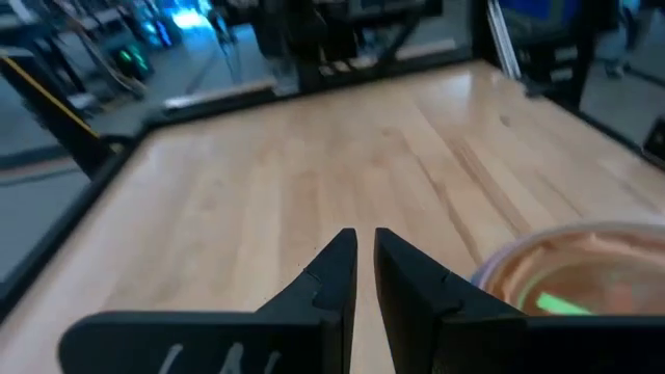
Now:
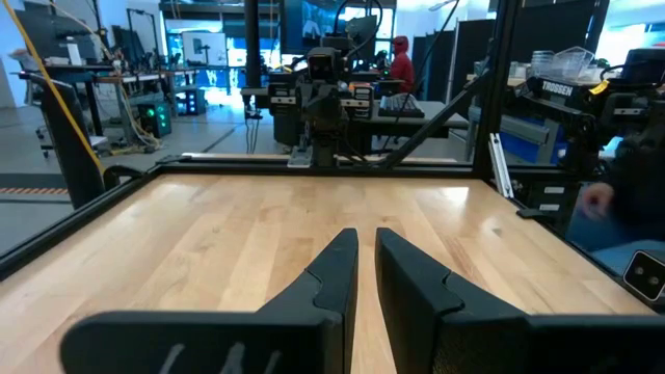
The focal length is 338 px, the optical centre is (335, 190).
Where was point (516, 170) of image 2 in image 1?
[521, 43]
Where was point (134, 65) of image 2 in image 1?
[87, 4]
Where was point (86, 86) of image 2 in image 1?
[48, 43]
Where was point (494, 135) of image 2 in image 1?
[492, 4]
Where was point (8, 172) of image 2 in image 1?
[15, 152]
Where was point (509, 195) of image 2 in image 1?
[515, 74]
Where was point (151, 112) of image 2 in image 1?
[125, 55]
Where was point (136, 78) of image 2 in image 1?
[97, 21]
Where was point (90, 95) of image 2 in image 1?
[56, 51]
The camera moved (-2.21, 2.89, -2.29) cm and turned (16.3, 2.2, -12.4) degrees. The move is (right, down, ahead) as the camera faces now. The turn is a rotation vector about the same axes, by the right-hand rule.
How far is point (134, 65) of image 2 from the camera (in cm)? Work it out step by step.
Same point in image 1: (87, 4)
Lens distortion: small
Without the rotation = (87, 4) rotated by (-16.3, -2.2, 12.4) degrees = (131, 68)
Parallax in x = 131 - 134 = -3 px, too small to triangulate
Depth by eye ≈ 388.0 cm
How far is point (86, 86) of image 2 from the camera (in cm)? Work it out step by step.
Same point in image 1: (48, 43)
Lens distortion: small
Without the rotation = (48, 43) rotated by (-16.3, -2.2, 12.4) degrees = (81, 90)
Parallax in x = 81 - 86 = -5 px, too small to triangulate
Depth by eye ≈ 346.6 cm
